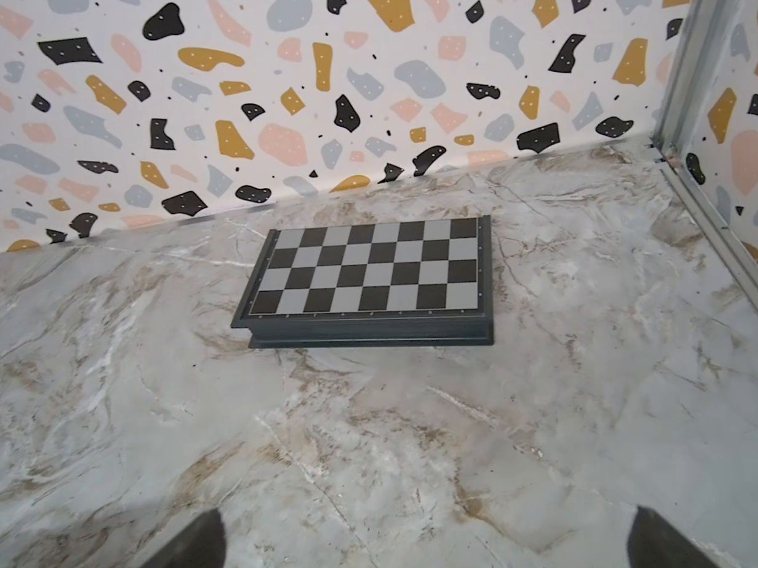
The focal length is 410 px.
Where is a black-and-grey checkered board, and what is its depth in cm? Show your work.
Pixel: (406, 266)
Edge pixels: (261, 270), (479, 263)
Span in the image = √((479 − 261)² + (270 − 263)²) = 218 px
Physical span ≈ 22.3 cm
Depth = focal length × physical span ÷ span in the image = 410 × 22.3 ÷ 218 = 41.9 cm
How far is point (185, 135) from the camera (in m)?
0.511
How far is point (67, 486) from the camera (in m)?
0.359
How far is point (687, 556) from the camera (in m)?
0.076
